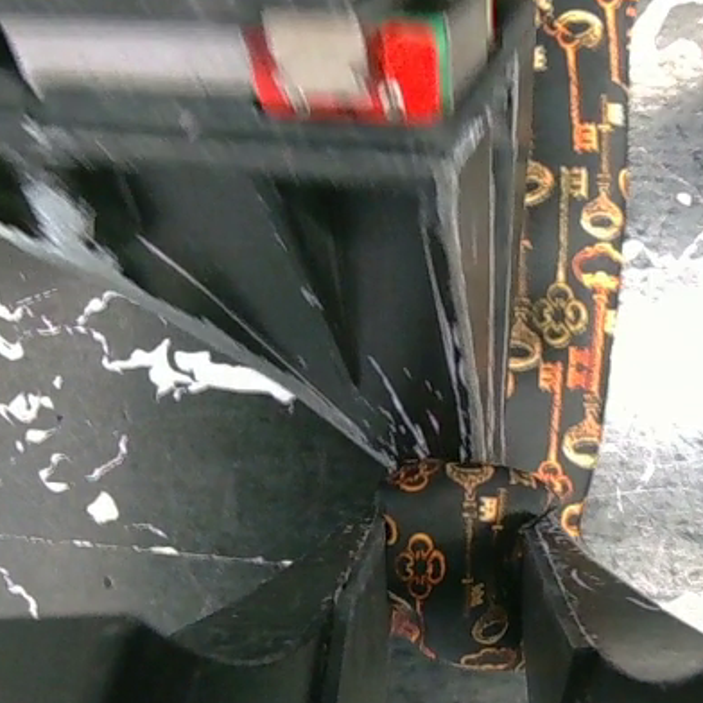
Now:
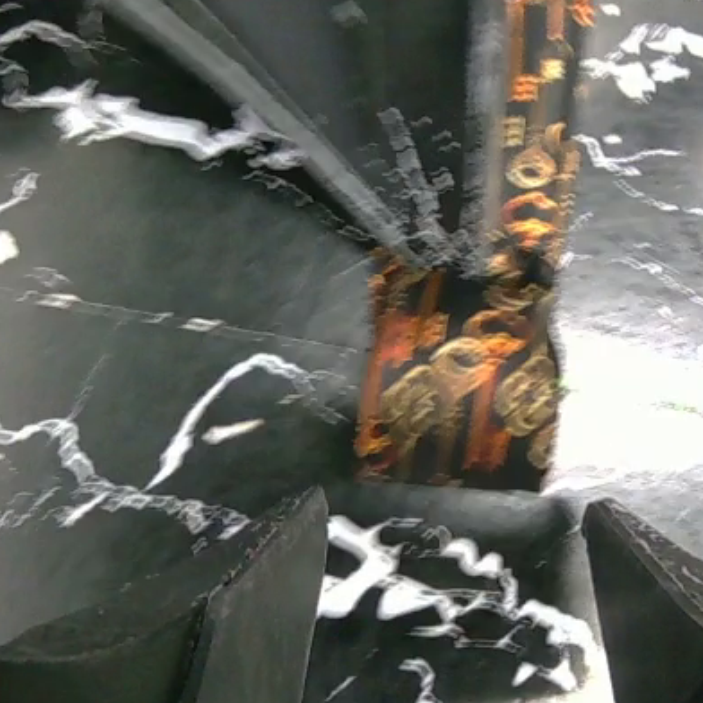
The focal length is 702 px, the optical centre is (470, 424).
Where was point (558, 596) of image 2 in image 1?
out of view
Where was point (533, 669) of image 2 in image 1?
out of view
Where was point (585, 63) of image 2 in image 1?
[657, 261]
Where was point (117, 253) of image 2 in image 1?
[210, 503]
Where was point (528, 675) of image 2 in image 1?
out of view
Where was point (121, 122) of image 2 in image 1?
[198, 378]
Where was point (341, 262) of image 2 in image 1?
hidden
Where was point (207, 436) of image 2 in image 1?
hidden
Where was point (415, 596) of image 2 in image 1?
out of view
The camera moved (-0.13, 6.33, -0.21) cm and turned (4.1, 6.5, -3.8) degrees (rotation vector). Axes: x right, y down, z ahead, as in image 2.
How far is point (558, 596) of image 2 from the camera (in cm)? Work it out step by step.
Same point in image 1: out of view, so can't triangulate
Depth by eye ≈ 16.4 cm
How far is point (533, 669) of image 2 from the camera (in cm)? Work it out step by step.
Same point in image 1: out of view, so can't triangulate
Depth by eye ≈ 16.3 cm
